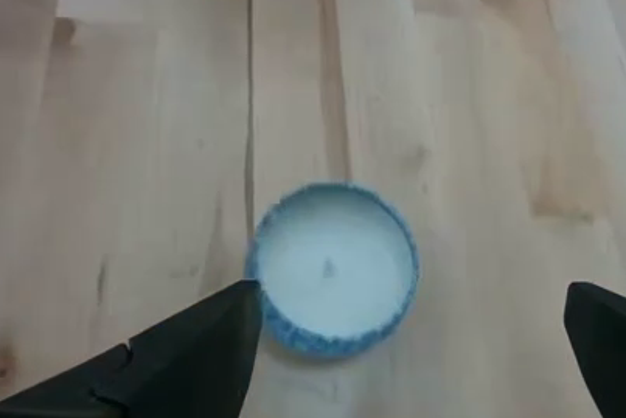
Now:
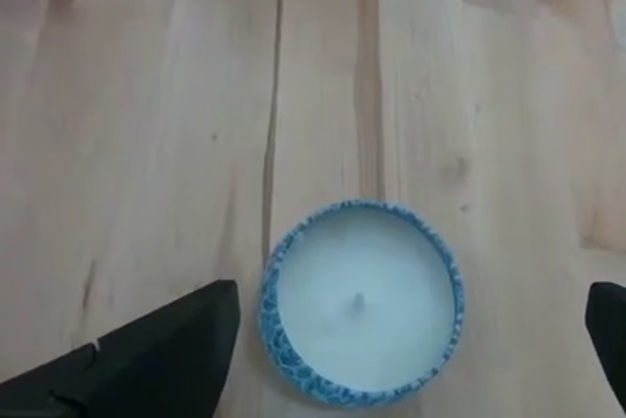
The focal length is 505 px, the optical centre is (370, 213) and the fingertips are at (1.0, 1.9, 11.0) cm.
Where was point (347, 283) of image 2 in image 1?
[318, 251]
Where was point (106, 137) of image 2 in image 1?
[108, 152]
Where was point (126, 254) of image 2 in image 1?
[132, 249]
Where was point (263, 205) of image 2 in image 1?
[246, 199]
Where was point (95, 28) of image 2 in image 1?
[93, 61]
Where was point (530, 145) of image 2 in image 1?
[481, 131]
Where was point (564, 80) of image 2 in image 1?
[509, 72]
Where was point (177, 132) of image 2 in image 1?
[168, 144]
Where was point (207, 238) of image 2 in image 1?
[200, 232]
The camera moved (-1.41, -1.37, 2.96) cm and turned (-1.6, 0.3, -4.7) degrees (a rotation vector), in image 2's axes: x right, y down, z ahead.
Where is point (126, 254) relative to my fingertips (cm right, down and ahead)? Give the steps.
Match in image 1: (132, 249)
Lens distortion: small
With the camera's turn undone = (132, 249) rotated by (1.6, -0.3, 4.7) degrees = (127, 215)
Parallax in y = 215 - 254 = -39 px
Pixels from centre = 215 - 213 = 2 px
Depth = (focal length × move down - pixels from centre × move ahead) / parallax = (505 × (-1.37) - 2 × 2.96) / (-39) = (-691.85 - 5.92) / (-39) = -697.77 / (-39) = 17.9 cm
Right of the camera = (x - centre x) × depth / focal length = (126 - 370) × 17.9 / 505 = -8.6 cm
Down from the camera = (y - centre y) × depth / focal length = (254 - 213) × 17.9 / 505 = 1.5 cm
From the fingertips = (right, down, depth) - fingertips = (-8.6, 1.5, 17.9) - (1.0, 1.9, 11.0) = (-9.6, -0.4, 6.9) cm
Between the fingers? no
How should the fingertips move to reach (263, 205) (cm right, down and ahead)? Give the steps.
Match in image 1: (246, 199)
Lens distortion: small
With the camera's turn undone = (246, 199) rotated by (1.6, -0.3, 4.7) degrees = (245, 175)
Parallax in y = 175 - 205 = -30 px
Pixels from centre = 175 - 213 = -38 px
Depth = (focal length × move down - pixels from centre × move ahead) / parallax = (505 × (-1.37) - (-38) × 2.96) / (-30) = (-691.85 - (-112.48)) / (-30) = -579.37 / (-30) = 19.3 cm
Right of the camera = (x - centre x) × depth / focal length = (263 - 370) × 19.3 / 505 = -4.1 cm
Down from the camera = (y - centre y) × depth / focal length = (205 - 213) × 19.3 / 505 = -0.3 cm
From the fingertips = (right, down, depth) - fingertips = (-4.1, -0.3, 19.3) - (1.0, 1.9, 11.0) = (-5.1, -2.2, 8.3) cm
Between the fingers? no
